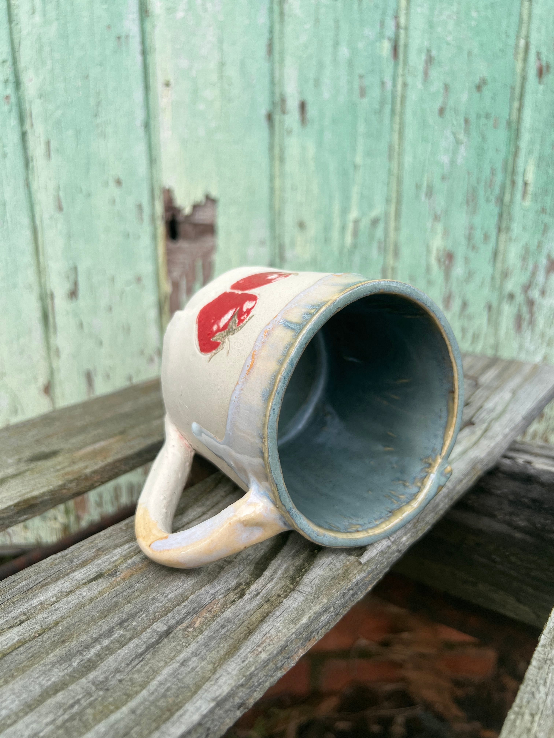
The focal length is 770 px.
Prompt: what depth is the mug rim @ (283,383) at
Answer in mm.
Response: 225 millimeters

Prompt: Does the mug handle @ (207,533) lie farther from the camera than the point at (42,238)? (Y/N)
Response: N

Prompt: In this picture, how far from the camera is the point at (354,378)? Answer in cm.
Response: 32.8 centimeters

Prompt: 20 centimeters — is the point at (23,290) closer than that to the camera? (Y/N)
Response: N

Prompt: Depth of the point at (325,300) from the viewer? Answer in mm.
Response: 234 millimeters

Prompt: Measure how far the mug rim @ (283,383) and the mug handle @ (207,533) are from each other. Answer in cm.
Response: 5.4 centimeters

